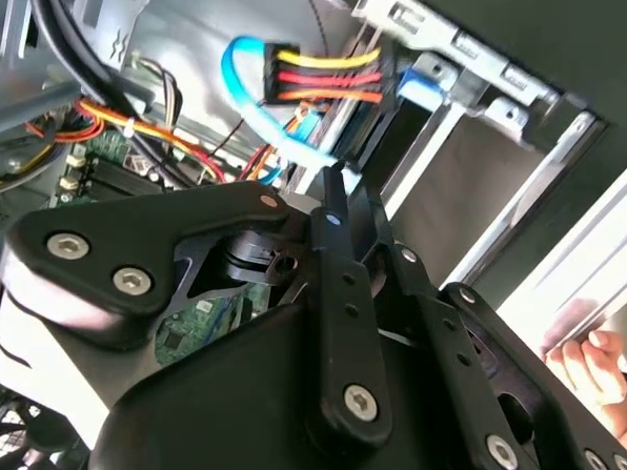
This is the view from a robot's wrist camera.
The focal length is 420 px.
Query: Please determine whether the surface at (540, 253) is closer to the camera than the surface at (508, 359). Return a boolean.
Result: False
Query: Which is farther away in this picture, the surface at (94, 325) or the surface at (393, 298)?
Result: The surface at (393, 298).
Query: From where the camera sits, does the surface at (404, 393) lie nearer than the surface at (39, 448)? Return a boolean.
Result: True
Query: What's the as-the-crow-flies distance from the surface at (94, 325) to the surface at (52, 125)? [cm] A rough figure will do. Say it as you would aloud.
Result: Twenty-six centimetres.
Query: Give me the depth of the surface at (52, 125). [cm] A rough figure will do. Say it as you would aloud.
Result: Twenty-seven centimetres.
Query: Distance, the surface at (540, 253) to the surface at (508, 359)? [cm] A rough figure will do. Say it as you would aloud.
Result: Nine centimetres.
